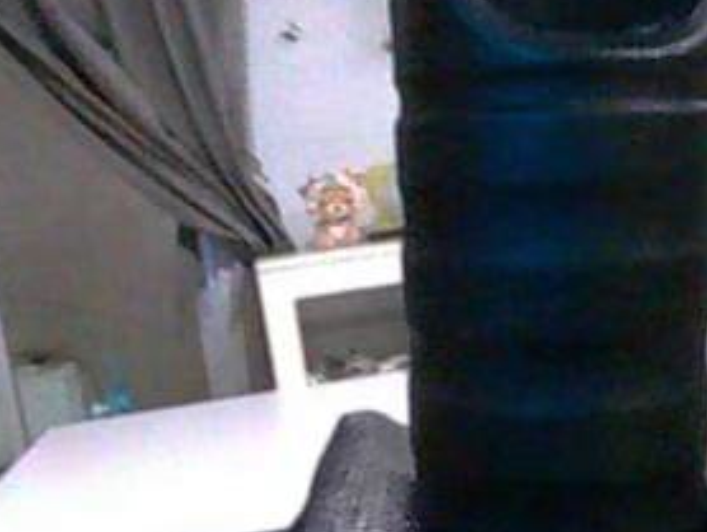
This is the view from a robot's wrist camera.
<question>Let me know whether the point at (x=644, y=311) is farther from the camera than 3 cm.</question>
<answer>yes</answer>
<question>What's the depth of the point at (x=619, y=54) in this frame? Answer in a sentence.</question>
<answer>The point at (x=619, y=54) is at a depth of 6 cm.</answer>
<question>Work out how far the point at (x=703, y=115) is from the point at (x=563, y=393). Answer in a sentence.</question>
<answer>Taking depth into account, the point at (x=703, y=115) and the point at (x=563, y=393) are 2 cm apart.</answer>
<question>I'd like the distance from the camera to the point at (x=703, y=115). Answer in a sentence.</question>
<answer>The range from the camera to the point at (x=703, y=115) is 7 cm.</answer>
